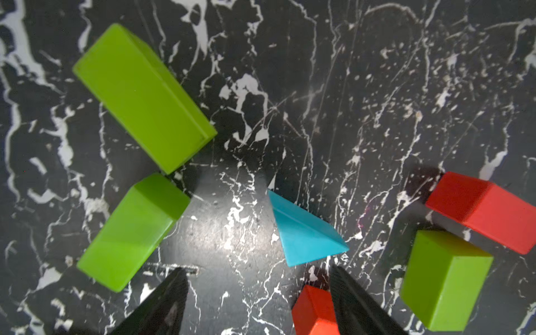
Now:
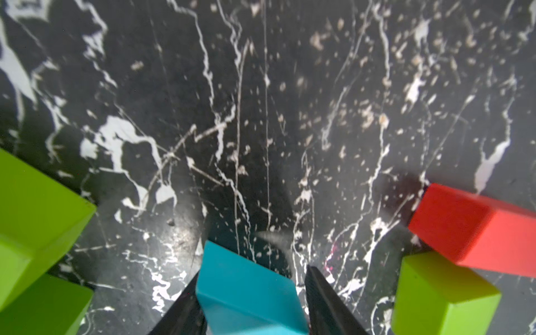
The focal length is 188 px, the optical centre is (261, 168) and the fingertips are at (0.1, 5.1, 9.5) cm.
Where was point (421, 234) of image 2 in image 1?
[435, 207]
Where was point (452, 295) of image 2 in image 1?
[457, 252]
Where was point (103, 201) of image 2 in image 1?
[221, 131]
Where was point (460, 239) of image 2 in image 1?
[466, 204]
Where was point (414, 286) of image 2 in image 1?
[425, 250]
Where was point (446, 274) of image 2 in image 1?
[452, 242]
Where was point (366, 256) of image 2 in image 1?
[389, 222]
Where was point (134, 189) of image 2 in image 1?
[243, 127]
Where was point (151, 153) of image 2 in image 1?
[262, 104]
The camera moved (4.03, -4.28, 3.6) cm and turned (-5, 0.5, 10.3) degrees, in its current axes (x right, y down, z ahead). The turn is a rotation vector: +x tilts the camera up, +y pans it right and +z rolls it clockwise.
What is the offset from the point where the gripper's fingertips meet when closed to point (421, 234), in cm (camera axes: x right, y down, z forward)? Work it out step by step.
Same point in image 1: (435, 207)
Lens distortion: small
Corrected for the turn = (435, 207) rotated by (5, -0.5, -10.3) degrees = (433, 159)
Parallax in y = 159 - 234 = -75 px
Pixels from centre = 159 - 168 = -9 px
Depth = (focal length * move down - pixels from centre * move ahead) / parallax = (188 * (-4.28) - (-9) * 3.6) / (-75) = (-804.64 - (-32.4)) / (-75) = -772.24 / (-75) = 10.3 cm
Right of the camera ~ 8.8 cm
Down from the camera ~ 3.4 cm
From the fingertips = (right, down, depth) - fingertips = (8.8, 3.4, 10.3) - (0.1, 5.1, 9.5) = (8.7, -1.7, 0.8) cm
If I closed now, would that point be between the fingertips? no
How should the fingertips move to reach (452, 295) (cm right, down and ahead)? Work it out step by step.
Same point in image 1: (457, 252)
Lens distortion: small
Corrected for the turn = (457, 252) rotated by (5, -0.5, -10.3) degrees = (459, 198)
Parallax in y = 198 - 295 = -97 px
Pixels from centre = 198 - 168 = 30 px
Depth = (focal length * move down - pixels from centre * move ahead) / parallax = (188 * (-4.28) - 30 * 3.6) / (-97) = (-804.64 - 108) / (-97) = -912.64 / (-97) = 9.4 cm
Right of the camera ~ 9.6 cm
Down from the camera ~ 5.9 cm
From the fingertips = (right, down, depth) - fingertips = (9.6, 5.9, 9.4) - (0.1, 5.1, 9.5) = (9.5, 0.8, -0.1) cm
If I closed now, would that point be between the fingertips? no
